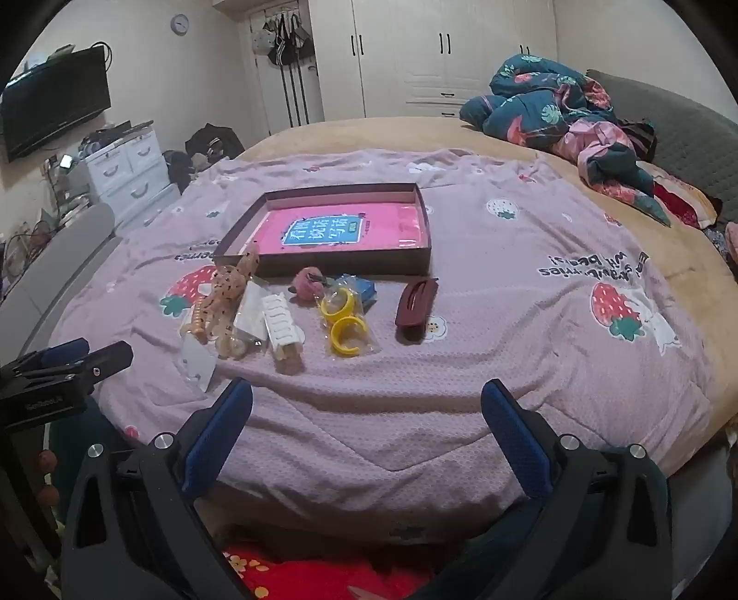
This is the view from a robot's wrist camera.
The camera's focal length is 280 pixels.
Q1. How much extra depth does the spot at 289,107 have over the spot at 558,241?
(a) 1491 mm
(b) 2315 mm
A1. (b)

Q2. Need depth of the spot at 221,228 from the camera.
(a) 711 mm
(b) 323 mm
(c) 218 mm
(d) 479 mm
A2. (d)

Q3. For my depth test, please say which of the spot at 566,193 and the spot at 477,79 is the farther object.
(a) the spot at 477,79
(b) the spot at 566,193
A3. (a)

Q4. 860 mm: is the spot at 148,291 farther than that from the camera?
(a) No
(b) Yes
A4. (a)

